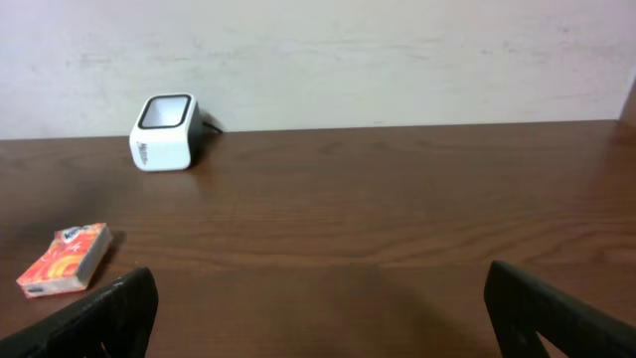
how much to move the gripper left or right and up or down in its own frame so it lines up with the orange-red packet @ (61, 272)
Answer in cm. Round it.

Shift 23 centimetres to the left and 13 centimetres down.

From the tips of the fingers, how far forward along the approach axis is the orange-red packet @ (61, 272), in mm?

That'd be 154 millimetres.

